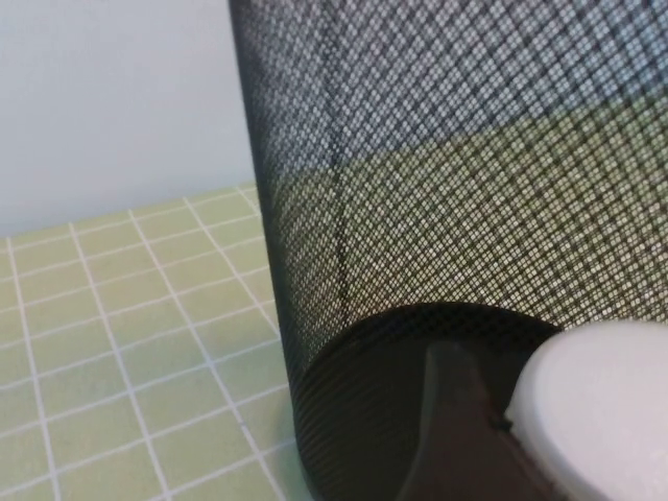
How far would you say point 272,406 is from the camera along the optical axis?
370 millimetres

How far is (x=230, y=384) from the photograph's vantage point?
1.265ft

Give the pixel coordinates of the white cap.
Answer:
[596,411]

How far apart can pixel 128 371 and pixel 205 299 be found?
8.3 centimetres

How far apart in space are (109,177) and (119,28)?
5.12 inches

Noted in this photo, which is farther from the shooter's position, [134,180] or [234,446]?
[134,180]

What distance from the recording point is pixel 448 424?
0.264 feet

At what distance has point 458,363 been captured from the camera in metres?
0.102

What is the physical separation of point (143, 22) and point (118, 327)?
24.9cm

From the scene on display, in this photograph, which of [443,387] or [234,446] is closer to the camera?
[443,387]

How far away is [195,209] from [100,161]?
9.0 centimetres

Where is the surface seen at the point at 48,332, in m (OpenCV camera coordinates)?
(-0.191, 0.050, 0.431)

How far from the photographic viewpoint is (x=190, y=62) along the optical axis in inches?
21.39

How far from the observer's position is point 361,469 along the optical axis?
272 mm

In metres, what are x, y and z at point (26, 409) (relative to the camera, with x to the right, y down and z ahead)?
(-0.177, 0.088, 0.371)

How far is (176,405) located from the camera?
37.2 centimetres

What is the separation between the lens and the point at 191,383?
38.7 centimetres

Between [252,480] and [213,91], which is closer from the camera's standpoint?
[252,480]
